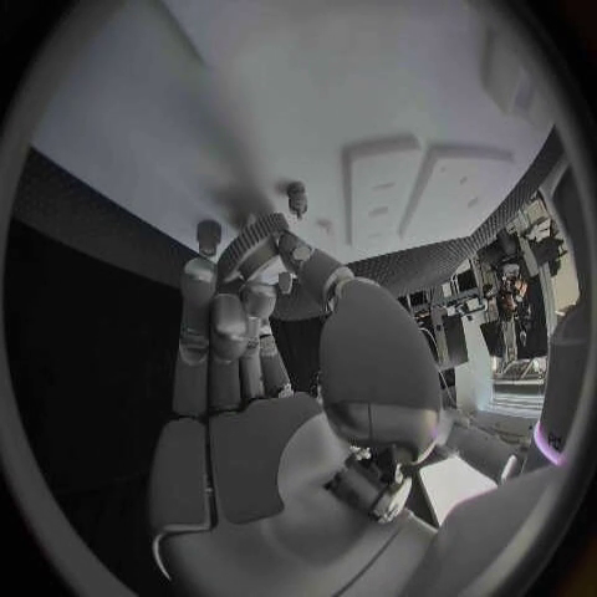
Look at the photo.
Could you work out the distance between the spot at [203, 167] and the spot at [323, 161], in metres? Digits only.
0.076
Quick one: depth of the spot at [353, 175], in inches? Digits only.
3.8
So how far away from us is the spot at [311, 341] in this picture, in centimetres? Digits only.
201.9
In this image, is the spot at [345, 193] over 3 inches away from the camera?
yes
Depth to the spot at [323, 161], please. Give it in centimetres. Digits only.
9.3
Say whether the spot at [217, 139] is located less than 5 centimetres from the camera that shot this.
no
